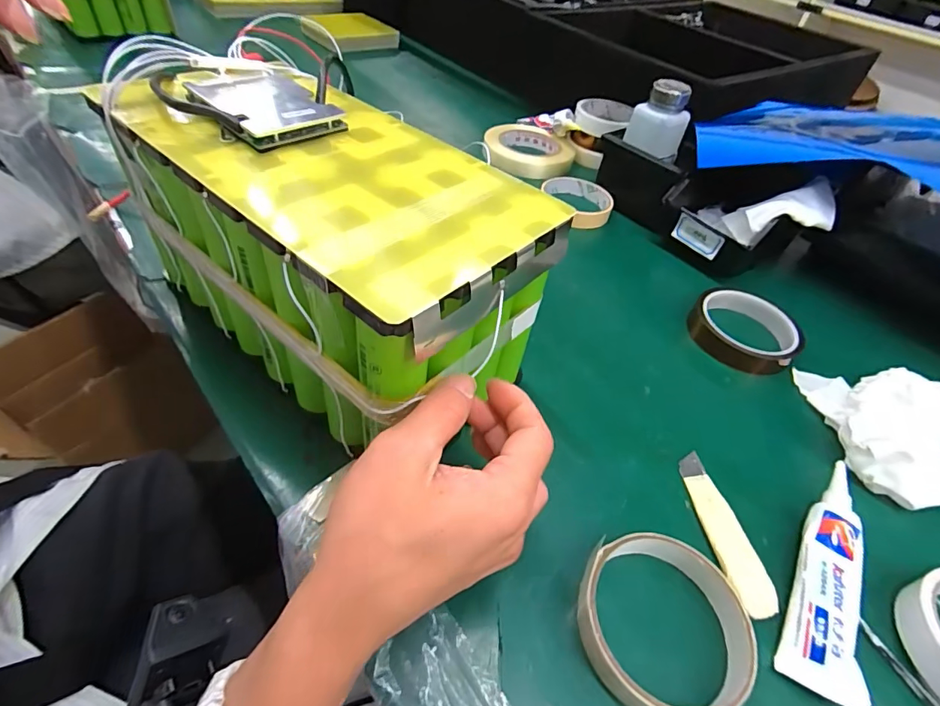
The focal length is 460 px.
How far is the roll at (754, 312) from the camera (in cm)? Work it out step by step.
Opposite edges: (693, 306), (795, 357)
Physical size parallel to the image plane ≈ 10.2 cm
Apparent size = √((795 - 693)² + (357 - 306)²) = 114 px
Distance = focal length × physical size / apparent size = 460 × 10.2 / 114 = 41.2 cm
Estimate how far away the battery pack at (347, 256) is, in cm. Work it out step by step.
Opposite edges: (87, 94), (534, 320)
Physical size parallel to the image plane ≈ 31.7 cm
Apparent size = √((534 - 87)² + (320 - 94)²) = 501 px
Distance = focal length × physical size / apparent size = 460 × 31.7 / 501 = 29.1 cm
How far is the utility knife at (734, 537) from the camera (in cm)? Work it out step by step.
Opposite edges: (681, 459), (771, 617)
Physical size parallel to the image plane ≈ 11.3 cm
Apparent size = √((771 - 681)² + (617 - 459)²) = 182 px
Distance = focal length × physical size / apparent size = 460 × 11.3 / 182 = 28.6 cm
